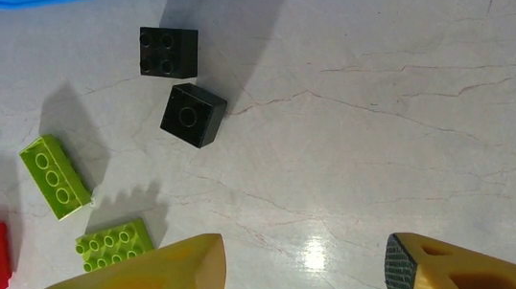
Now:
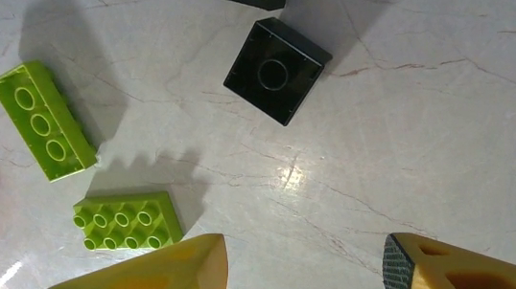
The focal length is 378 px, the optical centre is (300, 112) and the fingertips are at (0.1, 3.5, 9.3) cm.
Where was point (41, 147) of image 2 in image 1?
[53, 195]
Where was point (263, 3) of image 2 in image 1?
[176, 74]
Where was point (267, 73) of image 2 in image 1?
[184, 116]
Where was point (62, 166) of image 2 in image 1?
[67, 208]
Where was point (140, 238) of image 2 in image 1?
[123, 255]
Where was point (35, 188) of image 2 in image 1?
[50, 232]
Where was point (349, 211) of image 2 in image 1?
[262, 210]
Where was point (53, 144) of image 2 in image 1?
[60, 191]
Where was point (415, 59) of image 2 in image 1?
[278, 96]
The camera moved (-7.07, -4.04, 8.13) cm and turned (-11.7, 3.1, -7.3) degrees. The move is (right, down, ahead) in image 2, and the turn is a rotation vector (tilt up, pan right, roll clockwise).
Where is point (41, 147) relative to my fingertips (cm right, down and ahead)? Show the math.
Same point in image 1: (53, 195)
Lens distortion: small
With the camera's turn undone = (53, 195) rotated by (11.7, -3.1, 7.3) degrees = (23, 85)
Parallax in y = 85 - 147 = -62 px
Pixels from centre = 85 - 112 = -27 px
Depth = (focal length * move down - pixels from centre * move ahead) / parallax = (378 * (-4.04) - (-27) * 8.13) / (-62) = (-1527.12 - (-219.51)) / (-62) = -1307.61 / (-62) = 21.1 cm
Right of the camera = (x - centre x) * depth / focal length = (41 - 300) * 21.1 / 378 = -14.5 cm
Down from the camera = (y - centre y) * depth / focal length = (147 - 112) * 21.1 / 378 = 2.0 cm
Offset = (right, down, depth) - fingertips = (-14.5, 2.0, 21.1) - (0.1, 3.5, 9.3) = (-14.6, -1.5, 11.8) cm
Would closing now pinch that exact spot? no
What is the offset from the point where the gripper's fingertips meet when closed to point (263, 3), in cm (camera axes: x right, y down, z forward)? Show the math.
Same point in image 1: (176, 74)
Lens distortion: small
With the camera's turn undone = (176, 74) rotated by (11.7, -3.1, 7.3) degrees = (158, -26)
Parallax in x = 158 - 263 = -105 px
Pixels from centre = 158 - 300 = -142 px
Depth = (focal length * move right - pixels from centre * move ahead) / parallax = (378 * (-7.07) - (-142) * 8.13) / (-105) = (-2672.46 - (-1154.46)) / (-105) = -1518 / (-105) = 14.5 cm
Right of the camera = (x - centre x) * depth / focal length = (263 - 300) * 14.5 / 378 = -1.4 cm
Down from the camera = (y - centre y) * depth / focal length = (3 - 112) * 14.5 / 378 = -4.2 cm
Offset = (right, down, depth) - fingertips = (-1.4, -4.2, 14.5) - (0.1, 3.5, 9.3) = (-1.5, -7.7, 5.2) cm
Would closing now pinch that exact spot? no
